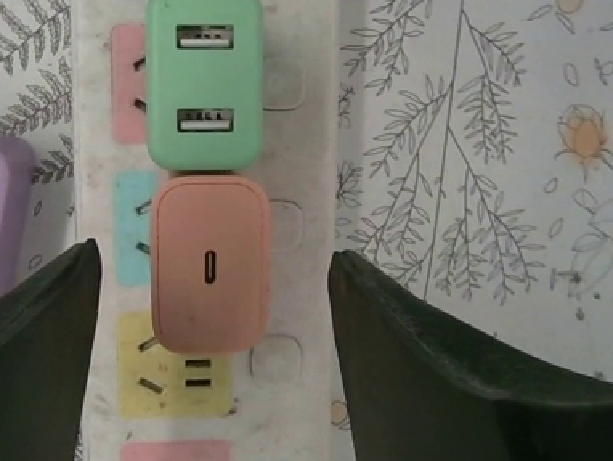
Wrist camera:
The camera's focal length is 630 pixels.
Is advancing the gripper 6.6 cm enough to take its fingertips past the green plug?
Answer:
yes
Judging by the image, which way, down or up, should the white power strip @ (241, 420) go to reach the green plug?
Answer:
up
